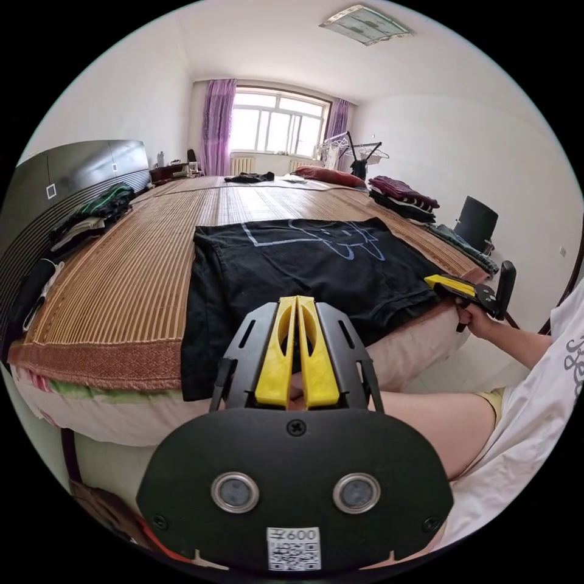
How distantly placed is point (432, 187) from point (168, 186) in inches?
169.91

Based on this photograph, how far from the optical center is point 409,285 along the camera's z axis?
43.1cm

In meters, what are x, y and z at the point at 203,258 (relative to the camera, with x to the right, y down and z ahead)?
(-0.228, -0.094, 0.386)

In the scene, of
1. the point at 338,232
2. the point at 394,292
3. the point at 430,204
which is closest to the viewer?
the point at 394,292

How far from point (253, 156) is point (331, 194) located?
429.6 cm

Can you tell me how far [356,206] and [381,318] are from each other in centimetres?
105.7

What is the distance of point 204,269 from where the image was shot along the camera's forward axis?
0.358 m

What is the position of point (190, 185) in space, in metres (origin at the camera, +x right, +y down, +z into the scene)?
(-1.030, -1.086, 1.285)

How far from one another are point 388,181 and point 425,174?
2.744 m

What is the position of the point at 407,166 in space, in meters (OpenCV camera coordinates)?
(2.383, -2.776, 2.582)

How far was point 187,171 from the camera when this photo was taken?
1.912 meters

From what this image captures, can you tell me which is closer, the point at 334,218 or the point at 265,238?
the point at 265,238

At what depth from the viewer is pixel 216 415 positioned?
1.89 inches

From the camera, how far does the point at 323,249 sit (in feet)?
1.617

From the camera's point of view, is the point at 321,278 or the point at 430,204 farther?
the point at 430,204

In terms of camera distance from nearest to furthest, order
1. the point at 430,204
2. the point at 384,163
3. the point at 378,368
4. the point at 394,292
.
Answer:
1. the point at 378,368
2. the point at 394,292
3. the point at 430,204
4. the point at 384,163

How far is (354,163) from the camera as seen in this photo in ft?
9.500

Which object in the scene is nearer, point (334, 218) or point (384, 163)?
point (334, 218)

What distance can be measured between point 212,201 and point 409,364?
1.137m

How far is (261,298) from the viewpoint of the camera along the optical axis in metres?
0.301

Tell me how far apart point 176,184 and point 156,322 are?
2098mm

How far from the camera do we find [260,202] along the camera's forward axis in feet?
2.798

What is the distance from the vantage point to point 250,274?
350 mm
